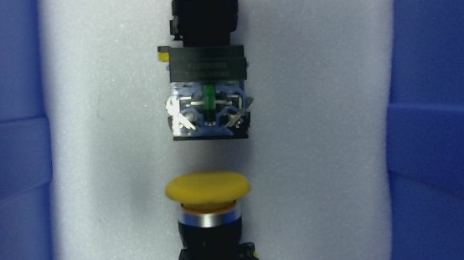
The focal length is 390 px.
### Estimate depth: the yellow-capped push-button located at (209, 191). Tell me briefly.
The camera sees the yellow-capped push-button located at (209, 191) at a depth of 16.7 centimeters.

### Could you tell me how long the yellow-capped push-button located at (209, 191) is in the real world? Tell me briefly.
The object referred to as the yellow-capped push-button located at (209, 191) is roughly 3.6 centimeters long.

